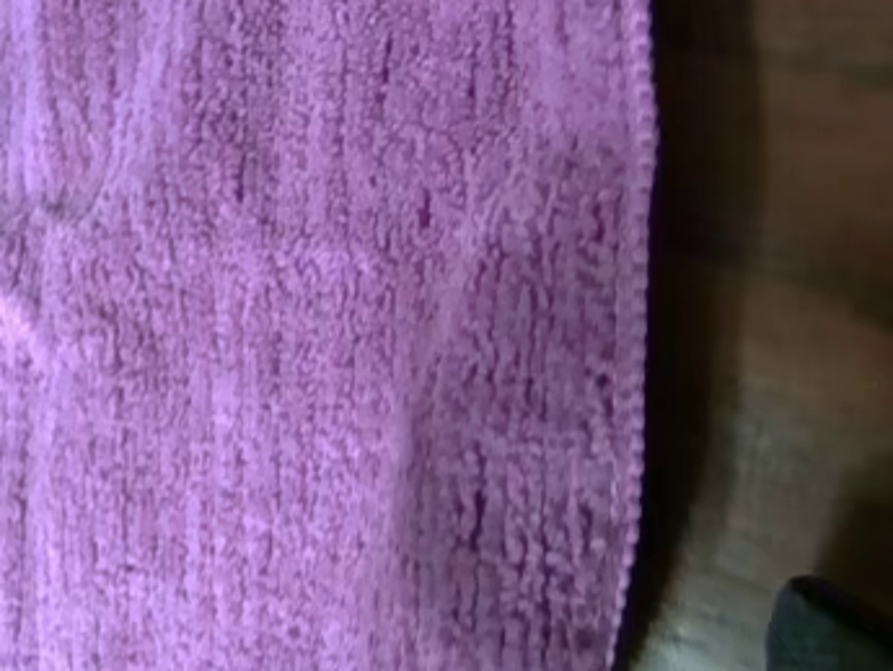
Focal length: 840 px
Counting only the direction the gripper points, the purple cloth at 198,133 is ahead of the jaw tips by 8.8 centimeters.
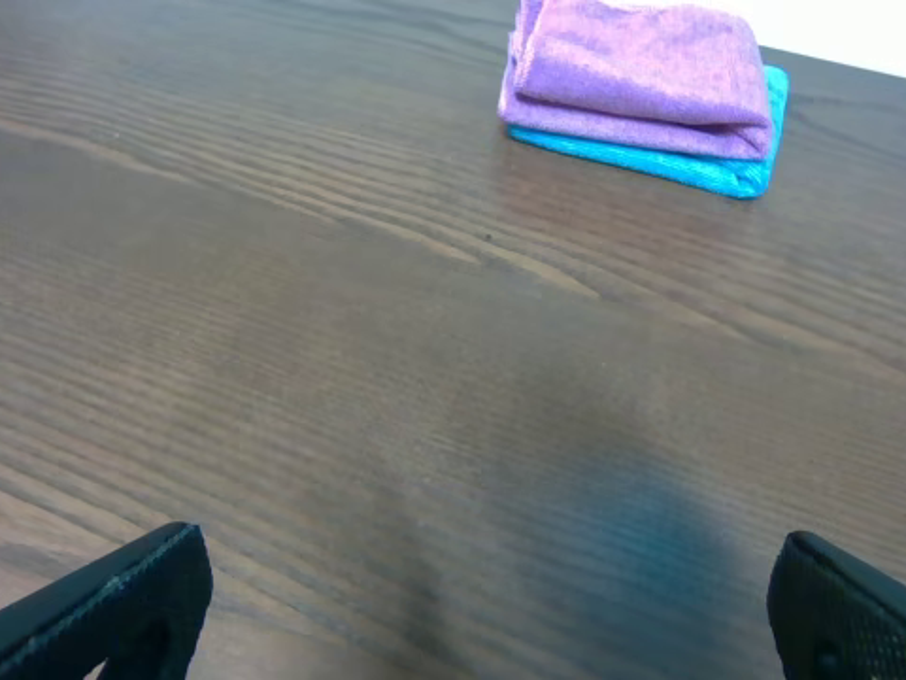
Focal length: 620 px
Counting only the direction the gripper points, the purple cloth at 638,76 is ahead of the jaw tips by 29.3 centimeters.
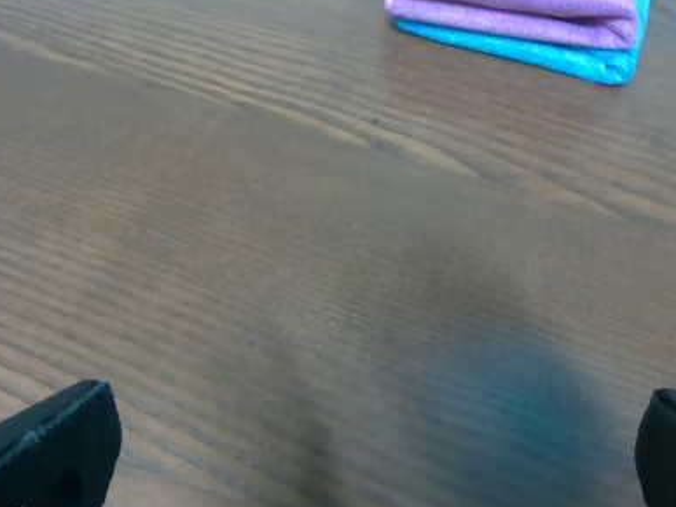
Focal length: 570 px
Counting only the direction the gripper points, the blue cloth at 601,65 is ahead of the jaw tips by 28.7 centimeters.
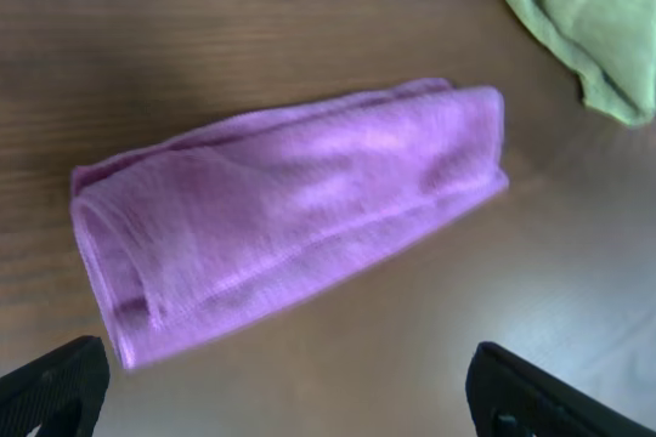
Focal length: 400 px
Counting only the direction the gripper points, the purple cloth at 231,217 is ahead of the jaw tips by 11.1 centimeters.
